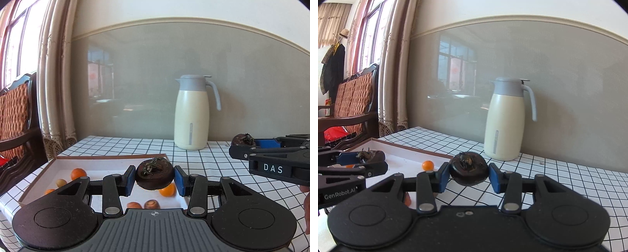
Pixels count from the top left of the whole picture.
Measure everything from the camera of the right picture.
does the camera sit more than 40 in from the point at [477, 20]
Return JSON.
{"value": false}

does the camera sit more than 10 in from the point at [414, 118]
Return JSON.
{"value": true}

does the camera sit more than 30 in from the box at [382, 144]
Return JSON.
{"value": false}

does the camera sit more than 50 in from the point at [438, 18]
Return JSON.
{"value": false}

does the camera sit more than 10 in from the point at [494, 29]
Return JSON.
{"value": true}

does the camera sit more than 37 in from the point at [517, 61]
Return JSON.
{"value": false}

